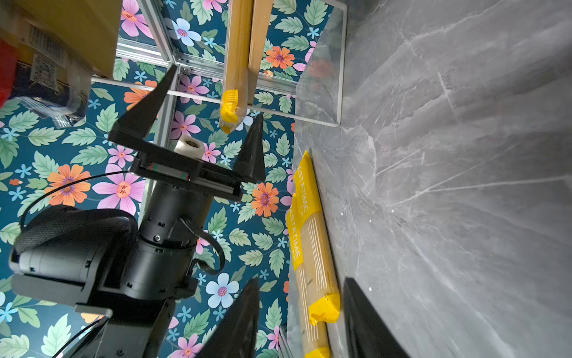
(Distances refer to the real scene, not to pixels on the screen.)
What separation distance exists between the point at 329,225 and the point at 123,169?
0.59m

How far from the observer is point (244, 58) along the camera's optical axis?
200 millimetres

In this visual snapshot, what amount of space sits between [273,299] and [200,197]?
536mm

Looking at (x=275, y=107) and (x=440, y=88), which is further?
(x=275, y=107)

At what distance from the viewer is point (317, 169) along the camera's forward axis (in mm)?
422

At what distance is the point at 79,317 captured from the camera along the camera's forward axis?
0.48 meters

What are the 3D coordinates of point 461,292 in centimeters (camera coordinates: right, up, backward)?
(11.7, -8.1, -14.5)

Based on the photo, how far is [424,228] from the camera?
0.18 m

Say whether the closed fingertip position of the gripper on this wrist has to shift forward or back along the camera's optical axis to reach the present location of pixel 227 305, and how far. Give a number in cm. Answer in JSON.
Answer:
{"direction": "back", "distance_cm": 1.7}

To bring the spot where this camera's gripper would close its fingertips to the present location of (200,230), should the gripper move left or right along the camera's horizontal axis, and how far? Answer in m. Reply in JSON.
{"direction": "left", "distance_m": 0.099}

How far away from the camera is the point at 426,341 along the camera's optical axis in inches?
6.57

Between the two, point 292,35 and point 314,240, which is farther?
point 292,35

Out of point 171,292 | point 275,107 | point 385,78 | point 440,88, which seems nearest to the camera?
point 440,88

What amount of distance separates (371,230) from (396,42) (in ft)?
0.69

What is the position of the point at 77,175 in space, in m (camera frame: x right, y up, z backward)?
(-0.580, -0.006, -0.524)

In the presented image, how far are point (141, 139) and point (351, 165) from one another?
0.25 meters

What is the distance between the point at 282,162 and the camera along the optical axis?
2.305 ft

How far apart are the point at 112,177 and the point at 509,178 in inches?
30.17

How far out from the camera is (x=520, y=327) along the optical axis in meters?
0.11

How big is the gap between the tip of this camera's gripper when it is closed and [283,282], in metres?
0.60

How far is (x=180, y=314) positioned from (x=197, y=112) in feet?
1.81

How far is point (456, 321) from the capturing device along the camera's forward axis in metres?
0.15

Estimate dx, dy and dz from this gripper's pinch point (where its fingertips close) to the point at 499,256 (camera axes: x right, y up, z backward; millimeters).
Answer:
(127, 1, -32)

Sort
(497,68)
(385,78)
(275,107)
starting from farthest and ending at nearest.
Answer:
(275,107)
(385,78)
(497,68)

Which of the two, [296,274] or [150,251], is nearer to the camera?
[150,251]

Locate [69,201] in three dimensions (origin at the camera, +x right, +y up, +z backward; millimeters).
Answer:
(-585, -67, -510)

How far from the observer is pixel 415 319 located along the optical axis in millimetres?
178
